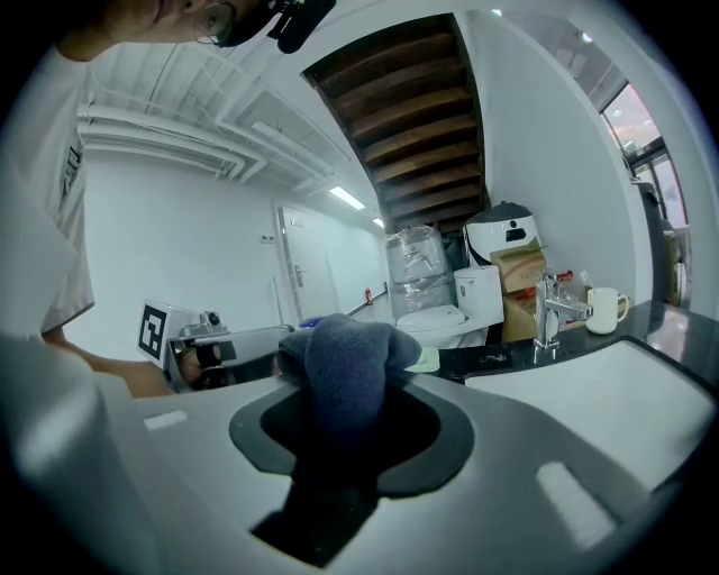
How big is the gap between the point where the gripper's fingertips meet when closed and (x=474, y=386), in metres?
0.31

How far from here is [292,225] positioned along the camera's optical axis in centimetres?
235.6

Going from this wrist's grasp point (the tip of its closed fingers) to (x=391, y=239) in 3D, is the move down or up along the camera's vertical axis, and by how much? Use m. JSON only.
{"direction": "up", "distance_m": 0.427}

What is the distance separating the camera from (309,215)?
2.73 m

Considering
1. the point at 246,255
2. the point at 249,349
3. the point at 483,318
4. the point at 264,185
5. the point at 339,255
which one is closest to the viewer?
the point at 249,349

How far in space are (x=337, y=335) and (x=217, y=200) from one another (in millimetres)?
2187

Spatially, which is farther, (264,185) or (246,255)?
(264,185)

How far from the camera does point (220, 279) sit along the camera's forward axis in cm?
139.5

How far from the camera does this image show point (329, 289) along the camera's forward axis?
2901mm

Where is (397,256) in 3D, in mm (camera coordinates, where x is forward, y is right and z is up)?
(1396, 332, 226)

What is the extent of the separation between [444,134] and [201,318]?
79.43 inches

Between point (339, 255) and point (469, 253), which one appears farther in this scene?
point (339, 255)

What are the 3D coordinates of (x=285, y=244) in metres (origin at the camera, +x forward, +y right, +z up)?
(2.201, -0.988, 0.540)

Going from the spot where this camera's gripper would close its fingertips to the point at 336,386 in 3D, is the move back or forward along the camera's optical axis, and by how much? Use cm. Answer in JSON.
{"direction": "back", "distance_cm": 3.3}

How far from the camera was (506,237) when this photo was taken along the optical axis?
0.93 meters

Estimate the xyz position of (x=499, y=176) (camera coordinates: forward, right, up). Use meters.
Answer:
(1.272, 1.465, 1.104)

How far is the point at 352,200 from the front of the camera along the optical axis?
10.037ft

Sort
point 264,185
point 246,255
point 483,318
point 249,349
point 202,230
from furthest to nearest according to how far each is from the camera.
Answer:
1. point 264,185
2. point 246,255
3. point 202,230
4. point 483,318
5. point 249,349

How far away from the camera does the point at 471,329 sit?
33.69 inches

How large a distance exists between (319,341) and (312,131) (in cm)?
232.7

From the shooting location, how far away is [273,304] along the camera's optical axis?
6.224 feet

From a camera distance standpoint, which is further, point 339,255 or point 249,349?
point 339,255

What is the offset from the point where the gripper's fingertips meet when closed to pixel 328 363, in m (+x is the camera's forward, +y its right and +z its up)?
(-0.030, -0.007, 0.015)

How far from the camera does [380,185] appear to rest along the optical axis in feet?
6.07

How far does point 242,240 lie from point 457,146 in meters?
2.50

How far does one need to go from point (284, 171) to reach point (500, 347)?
2.85 meters

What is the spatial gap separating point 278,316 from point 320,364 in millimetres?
2104
